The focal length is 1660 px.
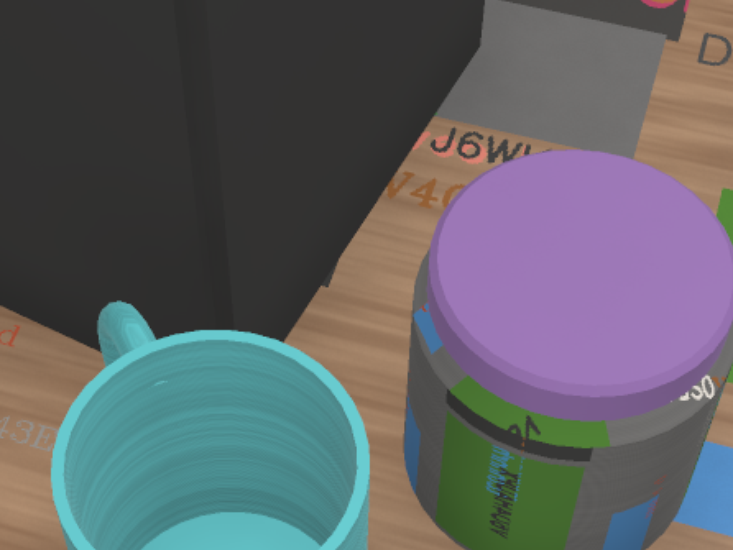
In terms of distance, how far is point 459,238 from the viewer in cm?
42.1

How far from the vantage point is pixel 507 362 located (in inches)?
15.70

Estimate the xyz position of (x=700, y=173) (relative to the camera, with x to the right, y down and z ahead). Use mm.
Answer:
(112, -34, 562)

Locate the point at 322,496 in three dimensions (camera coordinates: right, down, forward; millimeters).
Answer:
(-12, 60, 446)

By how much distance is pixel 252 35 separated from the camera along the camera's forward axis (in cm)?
40.0

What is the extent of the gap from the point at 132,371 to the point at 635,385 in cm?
12.2

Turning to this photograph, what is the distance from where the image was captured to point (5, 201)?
0.47m

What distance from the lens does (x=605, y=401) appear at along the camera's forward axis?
0.40 metres

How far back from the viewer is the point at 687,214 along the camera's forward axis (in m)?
0.43

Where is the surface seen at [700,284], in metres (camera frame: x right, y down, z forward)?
(0.082, 0.003, 0.413)

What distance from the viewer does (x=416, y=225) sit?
1.794ft

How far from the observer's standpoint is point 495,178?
1.419 ft

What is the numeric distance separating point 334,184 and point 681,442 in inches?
5.47

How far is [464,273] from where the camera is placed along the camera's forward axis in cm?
41.4
